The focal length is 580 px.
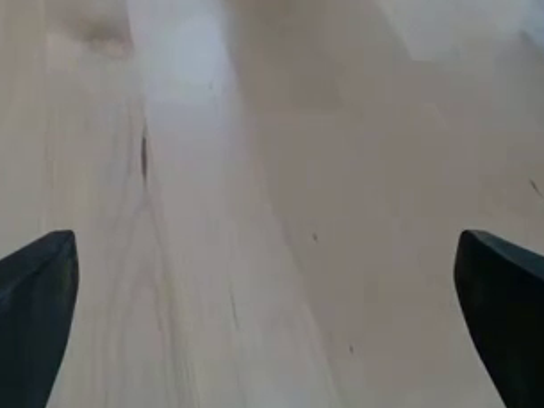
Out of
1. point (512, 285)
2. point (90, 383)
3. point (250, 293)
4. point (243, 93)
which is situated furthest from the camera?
point (243, 93)

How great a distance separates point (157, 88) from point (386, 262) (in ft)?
0.449

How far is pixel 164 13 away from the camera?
1.036 ft

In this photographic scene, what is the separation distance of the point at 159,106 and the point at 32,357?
202mm

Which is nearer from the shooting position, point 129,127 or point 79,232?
point 79,232

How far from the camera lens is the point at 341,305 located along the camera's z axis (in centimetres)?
21.9

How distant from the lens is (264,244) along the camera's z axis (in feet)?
0.761

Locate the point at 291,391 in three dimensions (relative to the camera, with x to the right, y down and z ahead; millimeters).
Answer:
(6, 62, 199)

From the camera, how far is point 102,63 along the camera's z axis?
0.943ft

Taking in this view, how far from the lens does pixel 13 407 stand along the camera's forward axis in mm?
78

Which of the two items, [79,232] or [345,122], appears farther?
[345,122]

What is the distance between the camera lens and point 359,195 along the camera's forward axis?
0.251m

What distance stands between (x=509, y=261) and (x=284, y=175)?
6.34 inches

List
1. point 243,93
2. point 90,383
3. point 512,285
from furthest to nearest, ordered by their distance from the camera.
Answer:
point 243,93, point 90,383, point 512,285

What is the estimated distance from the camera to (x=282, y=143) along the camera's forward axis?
0.265 metres

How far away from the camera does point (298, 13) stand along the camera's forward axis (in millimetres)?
325

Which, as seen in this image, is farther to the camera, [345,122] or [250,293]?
[345,122]

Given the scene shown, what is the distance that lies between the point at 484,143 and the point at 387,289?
9.5 cm

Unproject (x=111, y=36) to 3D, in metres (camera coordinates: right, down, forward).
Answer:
(-0.087, -0.090, 0.301)

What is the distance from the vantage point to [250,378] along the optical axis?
0.657 feet

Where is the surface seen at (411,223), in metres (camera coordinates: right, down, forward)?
(0.056, 0.008, 0.245)

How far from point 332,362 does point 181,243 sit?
0.073 meters
